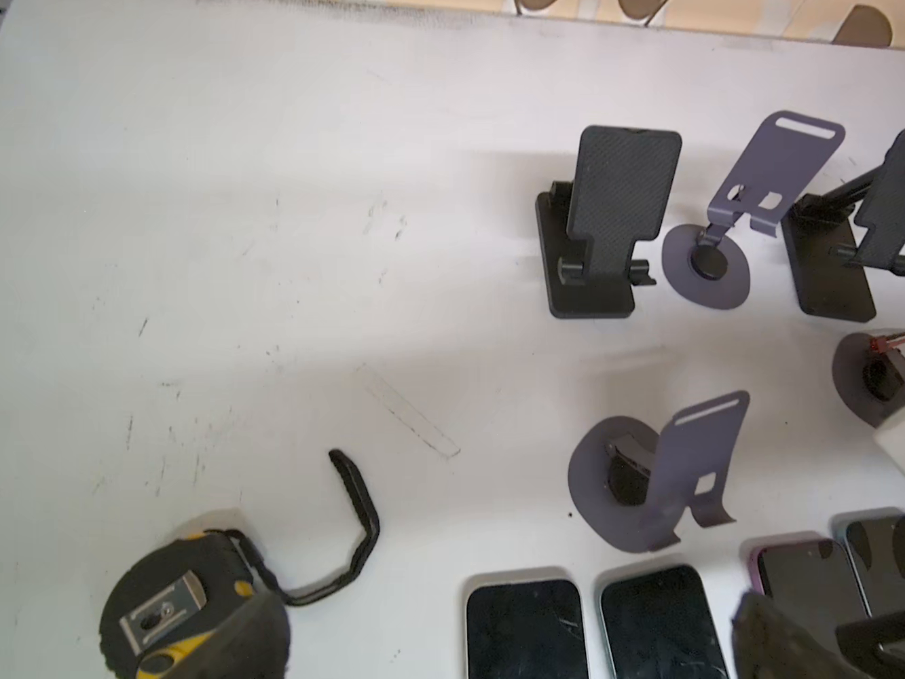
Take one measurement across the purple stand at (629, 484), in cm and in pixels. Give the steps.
True size ≈ 10.4 cm
Opposite edges: (572, 496), (729, 464)
Apparent size = √((729 − 572)² + (496 − 464)²) = 160 px
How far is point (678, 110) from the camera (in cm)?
48.3
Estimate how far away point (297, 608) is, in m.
0.259
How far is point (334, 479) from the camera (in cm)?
28.8
